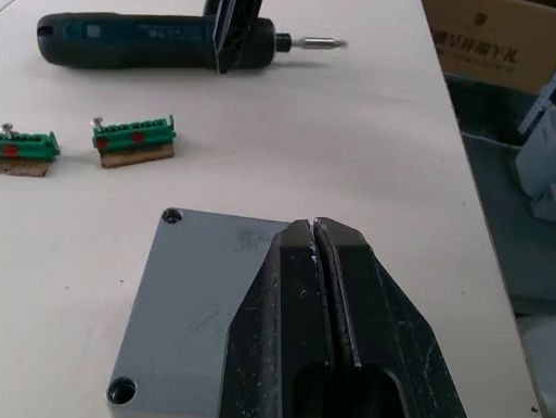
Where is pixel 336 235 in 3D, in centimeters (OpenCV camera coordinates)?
(1.1, 0.5, 8.2)

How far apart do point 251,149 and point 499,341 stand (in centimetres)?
18.0

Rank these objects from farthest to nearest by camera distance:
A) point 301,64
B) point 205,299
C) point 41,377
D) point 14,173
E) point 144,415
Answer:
1. point 301,64
2. point 14,173
3. point 41,377
4. point 205,299
5. point 144,415

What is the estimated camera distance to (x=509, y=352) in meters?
0.21

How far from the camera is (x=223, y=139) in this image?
288mm

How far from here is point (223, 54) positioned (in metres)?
0.30

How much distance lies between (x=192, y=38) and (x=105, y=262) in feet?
0.58

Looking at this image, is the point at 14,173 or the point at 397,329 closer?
the point at 397,329

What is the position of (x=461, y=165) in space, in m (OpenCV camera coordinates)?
(0.131, -0.031, 0.305)

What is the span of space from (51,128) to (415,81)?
29.0cm

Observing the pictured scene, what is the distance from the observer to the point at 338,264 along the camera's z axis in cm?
7.3

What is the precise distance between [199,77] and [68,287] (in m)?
0.19

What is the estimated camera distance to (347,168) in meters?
0.28

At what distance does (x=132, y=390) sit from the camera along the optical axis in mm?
130

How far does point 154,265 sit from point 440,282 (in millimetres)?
159

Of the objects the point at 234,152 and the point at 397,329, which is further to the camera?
the point at 234,152

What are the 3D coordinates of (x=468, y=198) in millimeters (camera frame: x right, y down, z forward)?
(126, -7, 284)

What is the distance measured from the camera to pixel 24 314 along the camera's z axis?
0.630 ft

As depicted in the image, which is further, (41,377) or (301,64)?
(301,64)

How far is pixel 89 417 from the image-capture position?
0.17 m

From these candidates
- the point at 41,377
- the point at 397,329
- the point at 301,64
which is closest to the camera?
the point at 397,329

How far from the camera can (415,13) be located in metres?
0.47

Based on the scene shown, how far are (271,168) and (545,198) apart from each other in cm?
121.3
